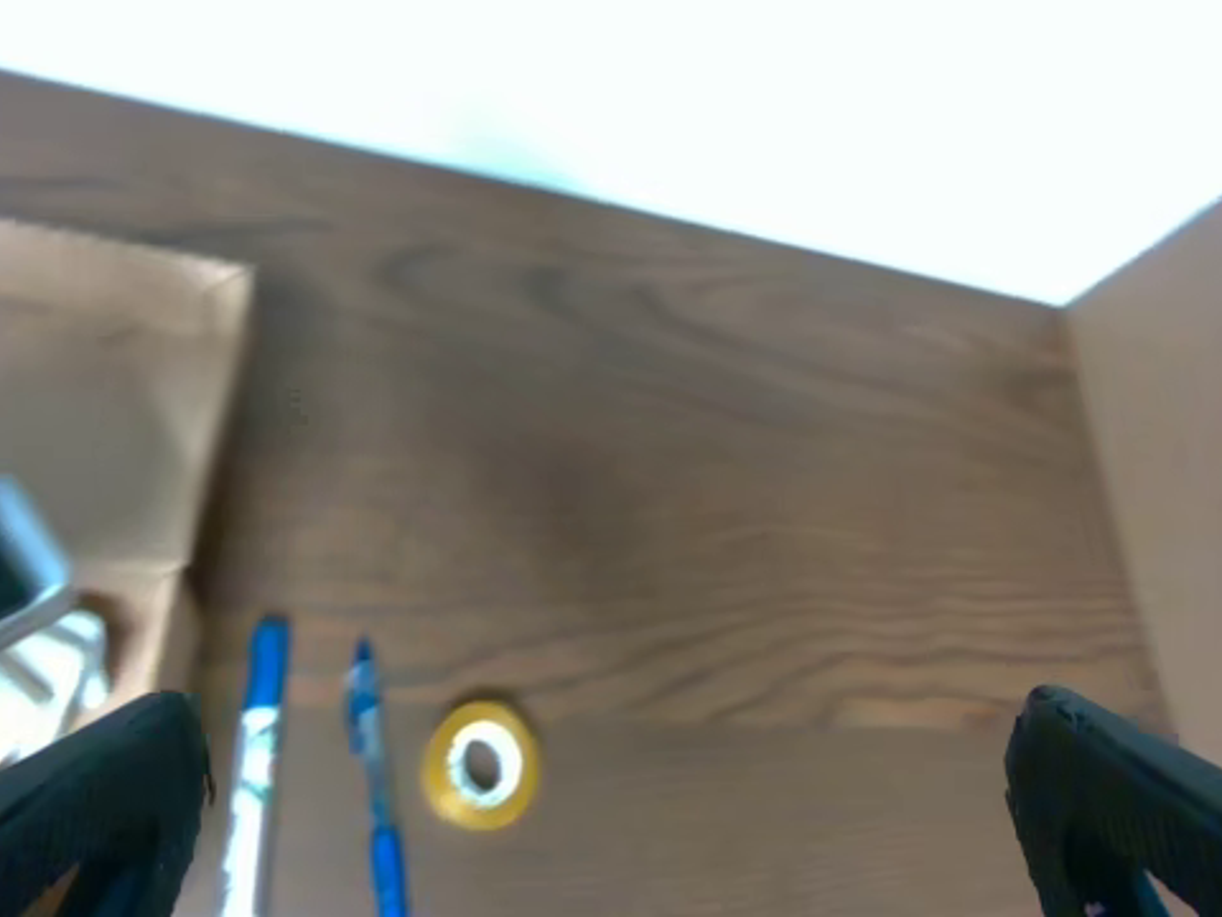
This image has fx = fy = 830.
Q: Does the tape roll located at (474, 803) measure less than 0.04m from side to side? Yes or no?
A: no
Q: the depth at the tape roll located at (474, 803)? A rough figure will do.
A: 39cm
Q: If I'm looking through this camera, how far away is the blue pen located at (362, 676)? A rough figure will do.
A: 41cm
